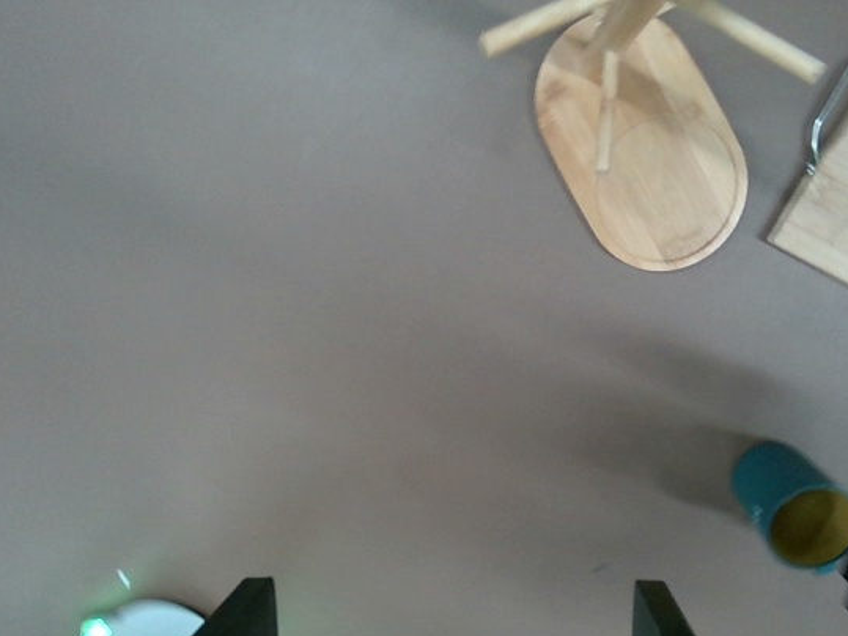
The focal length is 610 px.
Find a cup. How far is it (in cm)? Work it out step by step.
Position in the image: (800, 510)
Endpoints: (765, 539), (821, 471)
Apparent span = sqrt((821 - 765)**2 + (539 - 471)**2) = 88 px
True span ~ 7.6 cm
Distance = focal length * true span / apparent span = 610 * 7.6 / 88 = 52.7 cm
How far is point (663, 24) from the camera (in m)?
0.480
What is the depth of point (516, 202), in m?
0.534
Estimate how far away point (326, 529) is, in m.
0.639
